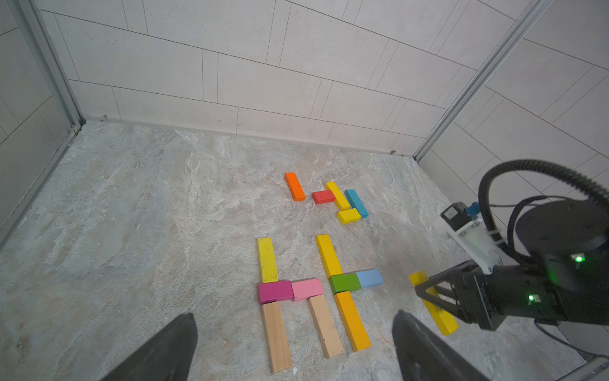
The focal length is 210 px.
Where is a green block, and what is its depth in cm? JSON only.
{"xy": [344, 282], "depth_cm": 41.8}
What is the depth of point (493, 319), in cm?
26.4
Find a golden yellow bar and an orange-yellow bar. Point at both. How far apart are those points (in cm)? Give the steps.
Golden yellow bar: pixel (328, 256), depth ≈ 44.6 cm
Orange-yellow bar: pixel (352, 322), depth ≈ 37.4 cm
Gap in the image plane ≈ 9.6 cm
Depth gap = 44.6 - 37.4 = 7.2 cm
Distance = sqrt(gap in the image plane^2 + depth gap^2) = sqrt(9.6^2 + 7.2^2) = 12.0 cm
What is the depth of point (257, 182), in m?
0.53
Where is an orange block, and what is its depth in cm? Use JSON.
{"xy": [294, 186], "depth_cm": 55.1}
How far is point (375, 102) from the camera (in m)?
0.70
